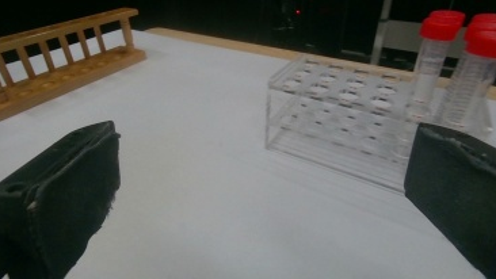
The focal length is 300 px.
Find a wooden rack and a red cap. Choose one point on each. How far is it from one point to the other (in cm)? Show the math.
Wooden rack: pixel (12, 95), depth ≈ 38.1 cm
Red cap: pixel (492, 45), depth ≈ 16.3 cm
Difference across the image ≈ 43.1 cm
Depth difference = 38.1 - 16.3 = 21.8 cm
Distance = √(difference across the image² + depth difference²) = √(43.1² + 21.8²) = 48.3 cm
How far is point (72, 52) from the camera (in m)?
0.571
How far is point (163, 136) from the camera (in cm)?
31.7
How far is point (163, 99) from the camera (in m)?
0.387
